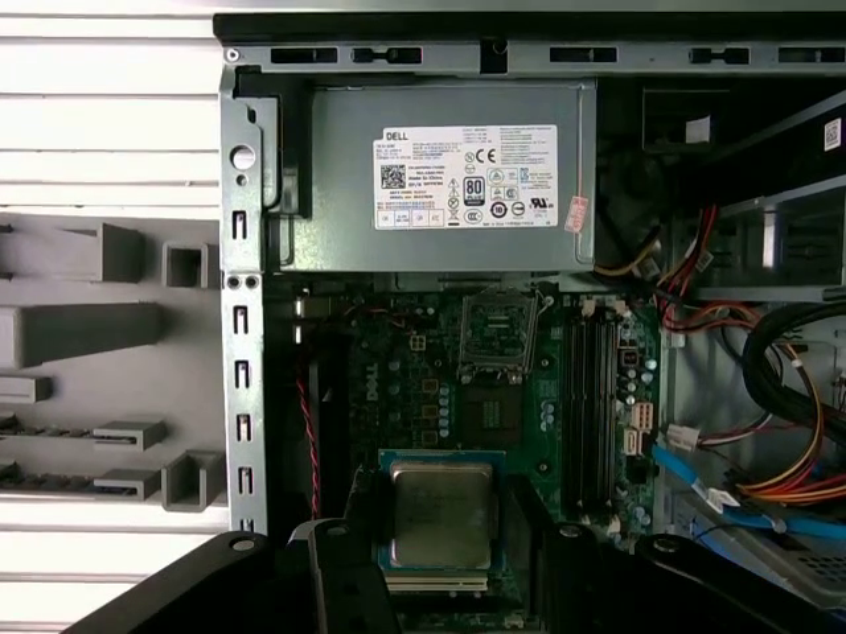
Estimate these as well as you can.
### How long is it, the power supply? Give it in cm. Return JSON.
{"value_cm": 11.9}

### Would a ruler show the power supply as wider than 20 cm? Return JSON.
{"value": false}

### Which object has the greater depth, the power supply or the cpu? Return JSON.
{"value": "power supply"}

